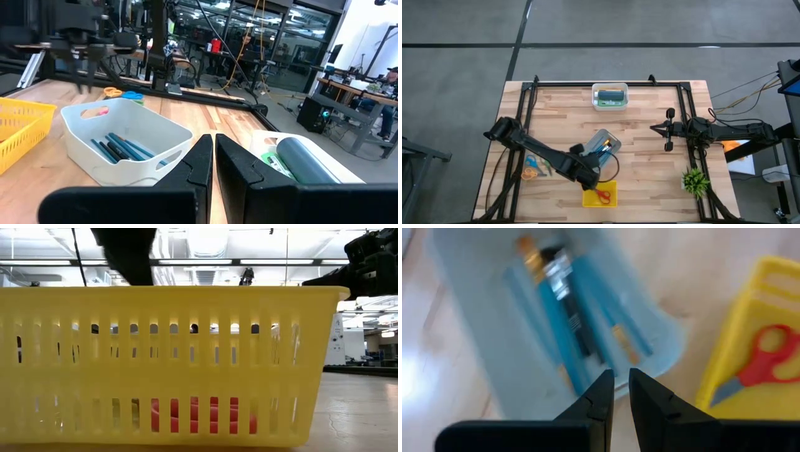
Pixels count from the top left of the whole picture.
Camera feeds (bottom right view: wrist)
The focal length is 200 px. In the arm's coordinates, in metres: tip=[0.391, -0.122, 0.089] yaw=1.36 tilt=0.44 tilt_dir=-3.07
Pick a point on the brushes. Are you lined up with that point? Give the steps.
Brushes: pixel (564, 322)
Where the gripper would land: (625, 368)
Error right in the picture ≈ -0.062 m
Error up in the picture ≈ 0.046 m
Picture right, in the arm's axes = (cos(yaw), sin(yaw)) = (cos(1.36), sin(1.36)) = (0.209, 0.978)
Picture up, in the arm's axes = (-sin(yaw), cos(yaw)) = (-0.978, 0.209)
Move = error right × picture right + error up × picture up = -0.062 × (0.209, 0.978) + 0.046 × (-0.978, 0.209) = (-0.058, -0.051) m
Goal = tip + move = (0.391, -0.122) + (-0.058, -0.051) = (0.333, -0.173) m
Distance to move = √((-0.058)² + (-0.051)²) = 0.077 m
Lined up (within 0.02 m)? 0.077 ≥ 0.02, so no
